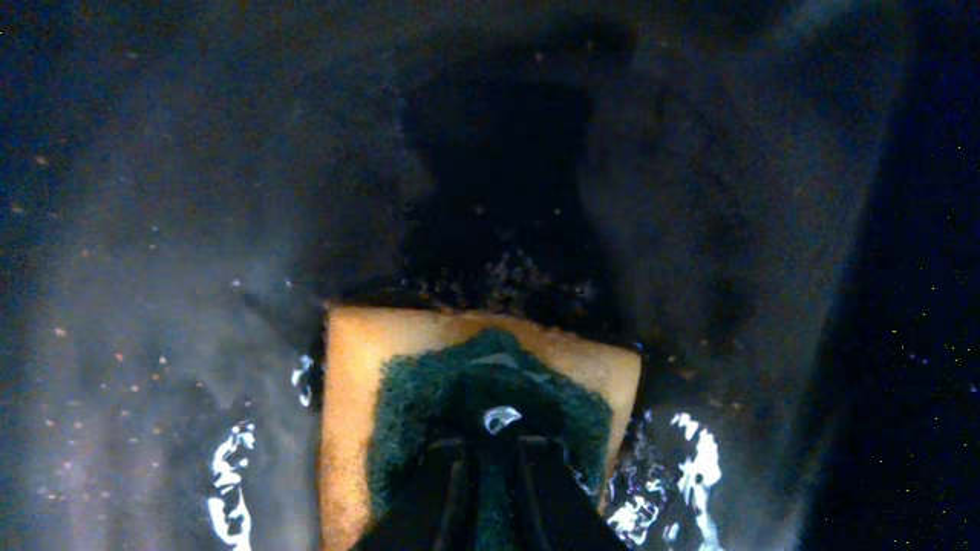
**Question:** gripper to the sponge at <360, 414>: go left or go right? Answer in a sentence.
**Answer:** The answer is left.

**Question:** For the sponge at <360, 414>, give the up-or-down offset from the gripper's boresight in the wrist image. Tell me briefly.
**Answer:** 0.6 inches up.

